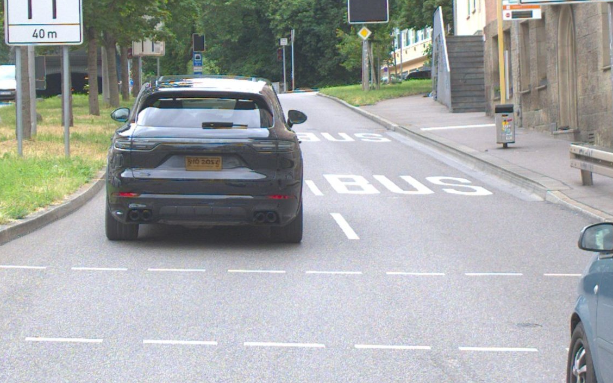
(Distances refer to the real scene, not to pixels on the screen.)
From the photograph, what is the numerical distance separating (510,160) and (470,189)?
392cm

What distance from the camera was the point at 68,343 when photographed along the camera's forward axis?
12.1m

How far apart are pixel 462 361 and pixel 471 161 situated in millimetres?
21455

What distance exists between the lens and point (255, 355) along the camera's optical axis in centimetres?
1181

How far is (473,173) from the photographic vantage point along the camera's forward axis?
30388mm

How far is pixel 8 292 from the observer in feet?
48.0

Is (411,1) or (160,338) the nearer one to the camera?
(160,338)

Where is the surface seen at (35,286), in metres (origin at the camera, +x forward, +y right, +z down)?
(14.96, -2.19, 0.76)

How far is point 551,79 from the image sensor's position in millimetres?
40685

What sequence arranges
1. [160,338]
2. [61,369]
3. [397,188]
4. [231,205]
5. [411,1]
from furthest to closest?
[411,1], [397,188], [231,205], [160,338], [61,369]

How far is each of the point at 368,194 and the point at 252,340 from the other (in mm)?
12611

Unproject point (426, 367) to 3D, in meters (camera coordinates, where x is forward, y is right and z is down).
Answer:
(11.66, 0.75, 1.09)

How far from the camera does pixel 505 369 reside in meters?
11.7

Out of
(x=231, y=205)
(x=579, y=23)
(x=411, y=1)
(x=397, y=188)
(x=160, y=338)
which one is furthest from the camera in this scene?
(x=411, y=1)

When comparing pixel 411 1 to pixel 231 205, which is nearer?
pixel 231 205

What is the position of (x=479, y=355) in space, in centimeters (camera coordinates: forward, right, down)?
(1223, 113, 106)

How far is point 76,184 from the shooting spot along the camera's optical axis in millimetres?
23098

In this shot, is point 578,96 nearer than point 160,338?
No

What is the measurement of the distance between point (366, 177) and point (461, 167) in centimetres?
355

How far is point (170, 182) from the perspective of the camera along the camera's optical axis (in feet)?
56.8

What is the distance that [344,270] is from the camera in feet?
54.8

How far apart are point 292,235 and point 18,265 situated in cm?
305

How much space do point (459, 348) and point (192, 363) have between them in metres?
1.94
